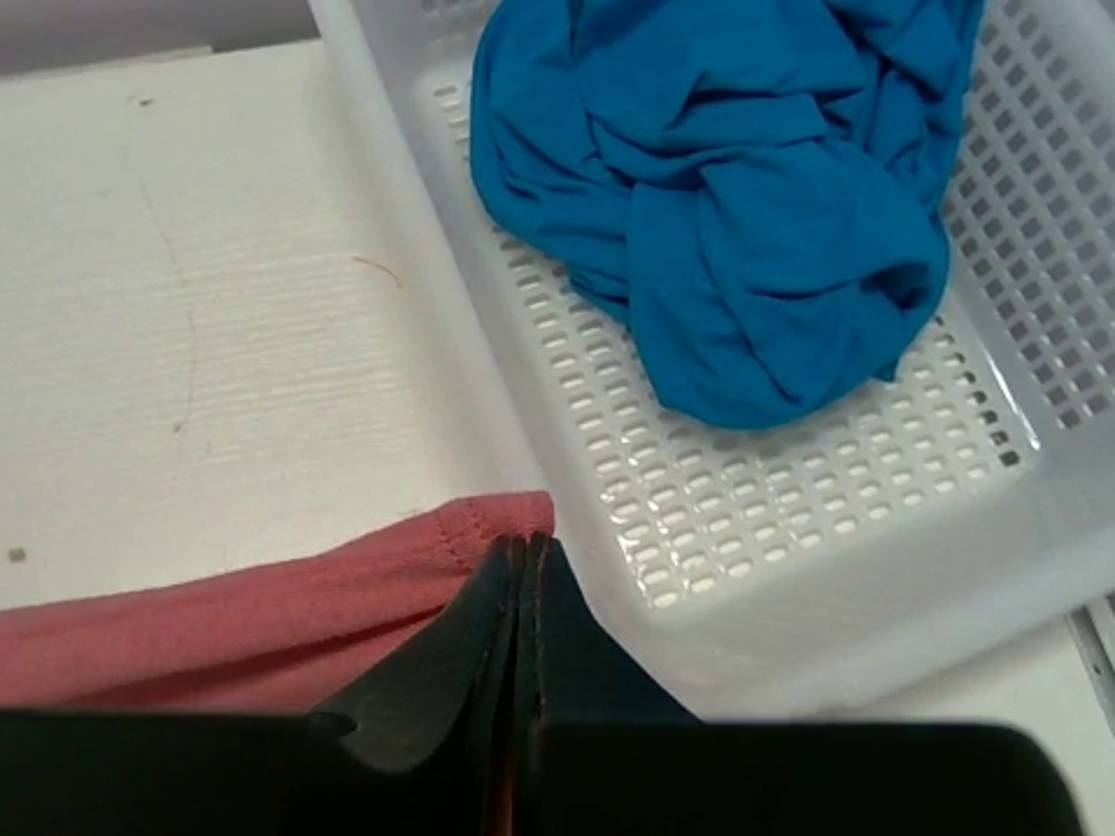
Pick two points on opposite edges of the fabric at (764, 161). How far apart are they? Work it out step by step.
Real size ≈ 19.6 cm
Edges: (474, 122), (942, 185)
Size in the image = sqrt((942 - 474)^2 + (185 - 122)^2) = 472 px
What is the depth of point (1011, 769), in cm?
3.3
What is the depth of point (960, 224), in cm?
38.8
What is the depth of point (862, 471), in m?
0.371
